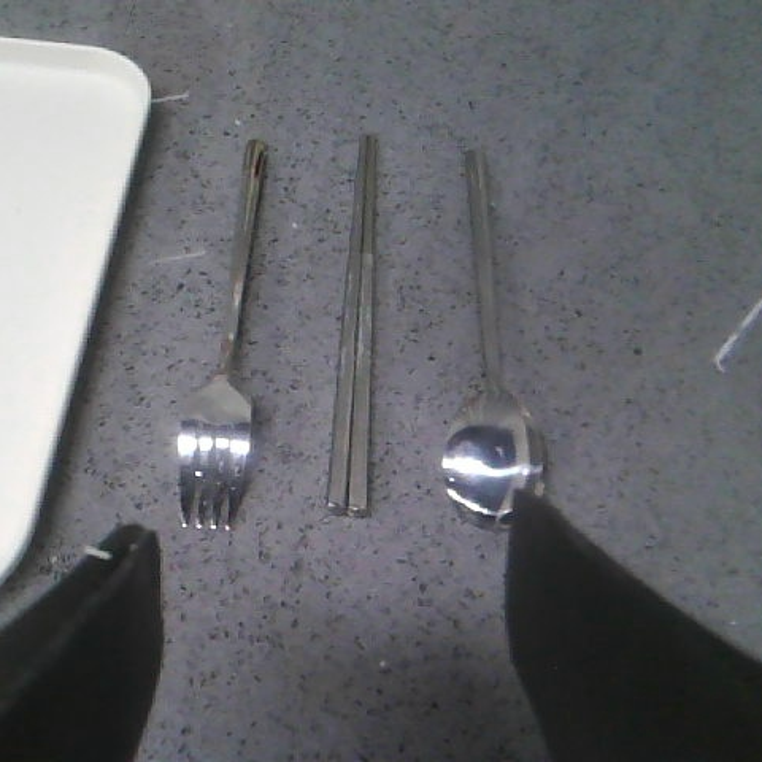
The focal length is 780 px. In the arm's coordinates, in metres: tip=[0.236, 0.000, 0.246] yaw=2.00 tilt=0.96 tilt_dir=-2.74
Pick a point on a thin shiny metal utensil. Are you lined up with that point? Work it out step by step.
Thin shiny metal utensil: pixel (496, 453)
Spot straight below the gripper: (328, 738)
Offset right in the image ≈ 0.060 m
Offset up in the image ≈ 0.089 m
Image right, in the arm's axes = (cos(yaw), sin(yaw)) = (cos(2.00), sin(2.00)) = (-0.416, 0.909)
Image up, in the arm's axes = (-sin(yaw), cos(yaw)) = (-0.909, -0.416)
Move = offset right × image right + offset up × image up = 0.060 × (-0.416, 0.909) + 0.089 × (-0.909, -0.416) = (-0.106, 0.018) m
New position = tip + move = (0.236, 0.000) + (-0.106, 0.018) = (0.130, 0.018) m
Length of the move = √((-0.106)² + 0.018²) = 0.108 m
Lined up (within 0.02 m)? 0.108 ≥ 0.02, so no
